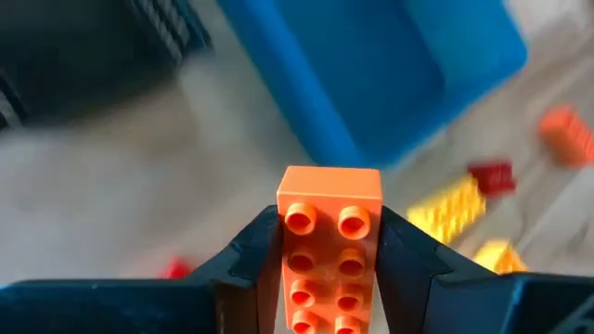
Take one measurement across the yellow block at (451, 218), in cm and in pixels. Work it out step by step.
Physical size: about 3.6 cm
Edges: (438, 193), (460, 233)
Apparent size = sqrt((460 - 438)^2 + (233 - 193)^2) = 46 px
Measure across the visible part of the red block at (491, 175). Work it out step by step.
Physical size: about 3.0 cm
Edges: (490, 161), (493, 195)
Apparent size = sqrt((493 - 490)^2 + (195 - 161)^2) = 34 px
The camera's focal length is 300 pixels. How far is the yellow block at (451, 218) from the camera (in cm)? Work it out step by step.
Depth = focal length * physical size / apparent size = 300 * 3.6 / 46 = 23.5 cm
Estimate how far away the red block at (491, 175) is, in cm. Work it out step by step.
Depth = focal length * physical size / apparent size = 300 * 3.0 / 34 = 26.5 cm
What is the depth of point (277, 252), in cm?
8.8
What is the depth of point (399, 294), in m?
0.074
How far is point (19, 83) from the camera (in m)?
0.167
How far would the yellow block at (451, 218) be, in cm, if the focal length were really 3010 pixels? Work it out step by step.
Depth = focal length * physical size / apparent size = 3010 * 3.6 / 46 = 235.6 cm
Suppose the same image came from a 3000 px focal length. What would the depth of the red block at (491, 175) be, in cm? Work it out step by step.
Depth = focal length * physical size / apparent size = 3000 * 3.0 / 34 = 264.7 cm
